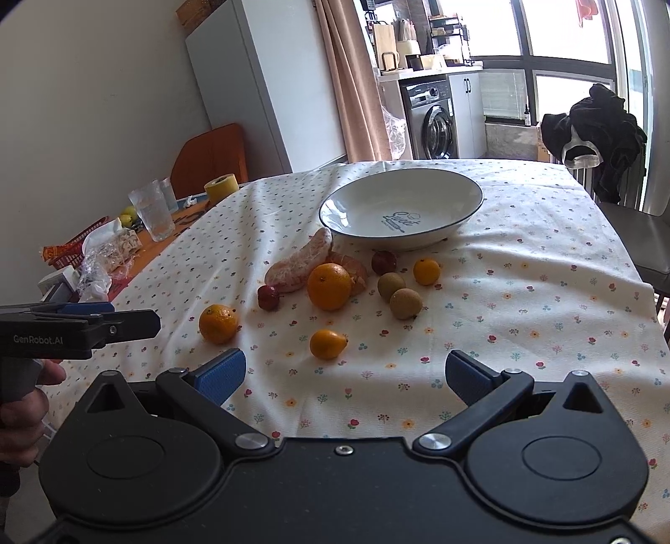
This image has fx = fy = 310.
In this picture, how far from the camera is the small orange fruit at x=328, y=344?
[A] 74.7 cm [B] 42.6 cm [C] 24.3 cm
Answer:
C
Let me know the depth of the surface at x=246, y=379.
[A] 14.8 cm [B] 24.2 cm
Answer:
B
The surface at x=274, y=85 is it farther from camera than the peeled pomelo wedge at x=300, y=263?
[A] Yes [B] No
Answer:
A
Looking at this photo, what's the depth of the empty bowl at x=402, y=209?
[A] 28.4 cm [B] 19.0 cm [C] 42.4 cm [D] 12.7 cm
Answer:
C
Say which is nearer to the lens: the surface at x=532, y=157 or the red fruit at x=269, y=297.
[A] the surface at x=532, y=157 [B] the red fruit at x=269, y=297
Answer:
B
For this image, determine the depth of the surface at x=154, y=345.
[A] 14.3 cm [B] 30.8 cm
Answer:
B
